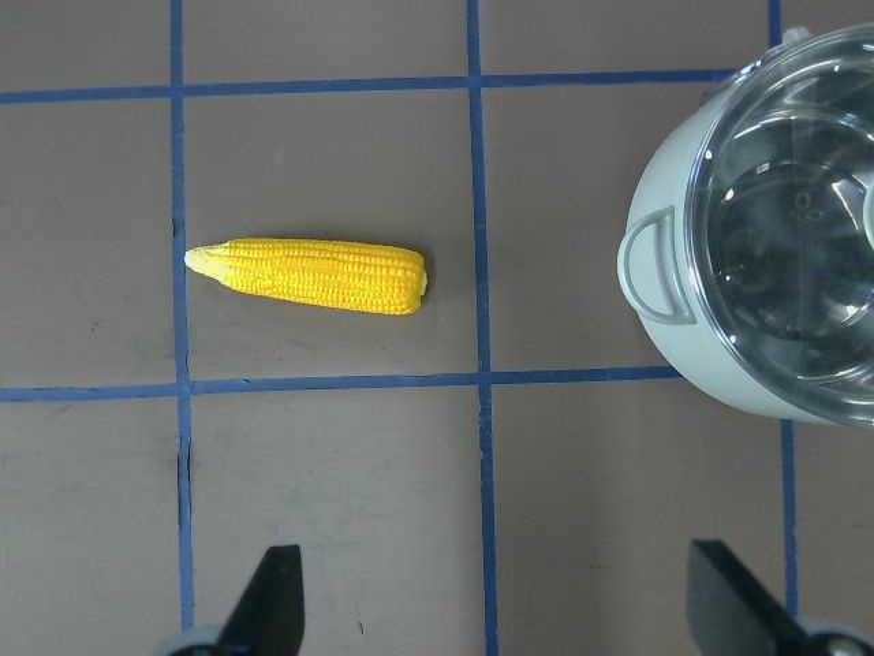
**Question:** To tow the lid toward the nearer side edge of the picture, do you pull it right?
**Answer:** Yes

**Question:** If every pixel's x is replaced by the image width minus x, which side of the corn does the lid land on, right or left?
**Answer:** Left

